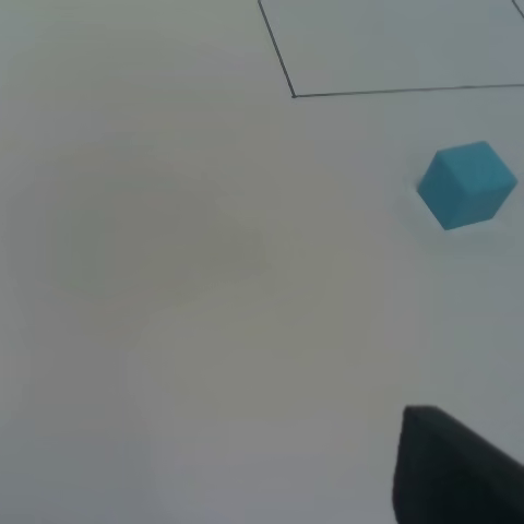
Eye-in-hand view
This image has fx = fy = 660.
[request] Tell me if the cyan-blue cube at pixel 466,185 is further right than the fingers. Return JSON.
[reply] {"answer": true}
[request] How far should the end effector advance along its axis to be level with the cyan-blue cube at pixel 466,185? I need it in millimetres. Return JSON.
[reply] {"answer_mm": 319}
